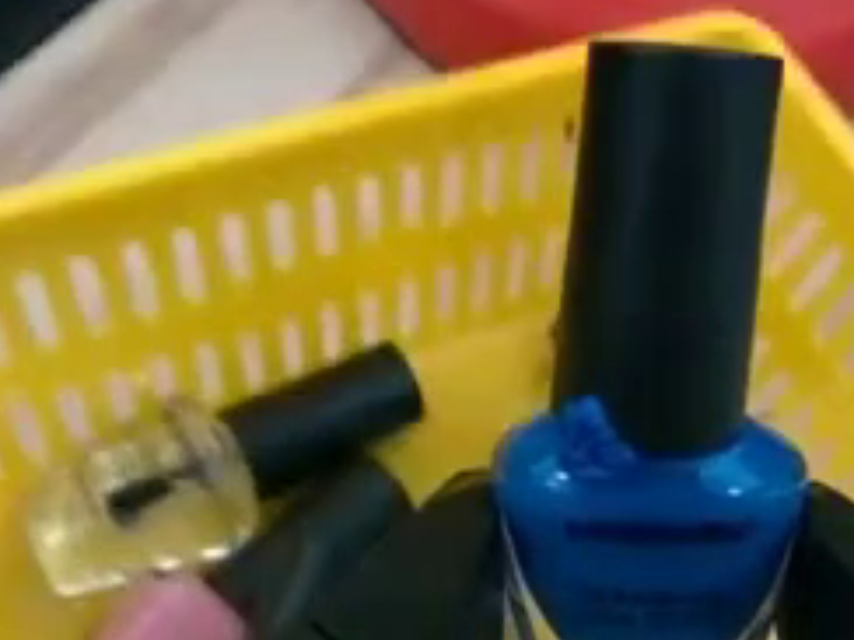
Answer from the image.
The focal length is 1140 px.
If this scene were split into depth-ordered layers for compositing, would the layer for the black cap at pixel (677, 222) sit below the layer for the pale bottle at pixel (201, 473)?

No

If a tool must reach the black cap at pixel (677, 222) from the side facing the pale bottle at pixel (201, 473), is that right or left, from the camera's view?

Left

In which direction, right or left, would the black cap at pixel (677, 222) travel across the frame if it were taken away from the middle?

Right

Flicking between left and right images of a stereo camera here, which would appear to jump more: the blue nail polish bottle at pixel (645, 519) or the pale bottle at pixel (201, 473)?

The blue nail polish bottle

